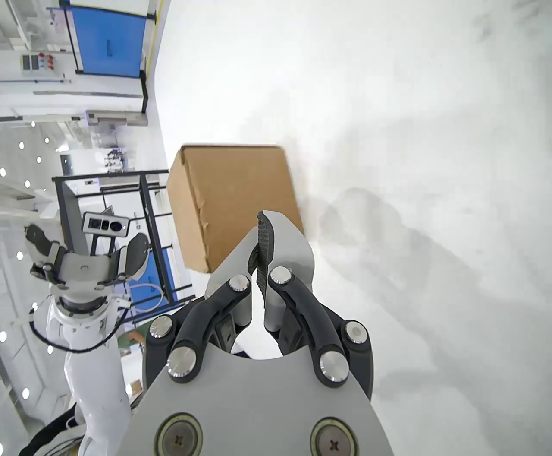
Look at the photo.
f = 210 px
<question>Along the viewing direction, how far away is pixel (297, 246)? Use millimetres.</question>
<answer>Estimated at 99 millimetres.</answer>
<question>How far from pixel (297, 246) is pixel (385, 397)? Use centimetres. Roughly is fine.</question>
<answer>Just about 14 centimetres.</answer>
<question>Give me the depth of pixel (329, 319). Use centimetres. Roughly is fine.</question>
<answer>The depth is 7 centimetres.</answer>
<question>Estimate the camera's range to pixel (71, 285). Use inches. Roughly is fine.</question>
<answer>Around 10 inches.</answer>
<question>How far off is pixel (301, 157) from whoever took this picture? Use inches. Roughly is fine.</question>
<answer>The camera is 6 inches from pixel (301, 157).</answer>
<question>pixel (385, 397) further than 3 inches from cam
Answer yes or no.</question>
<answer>Yes</answer>
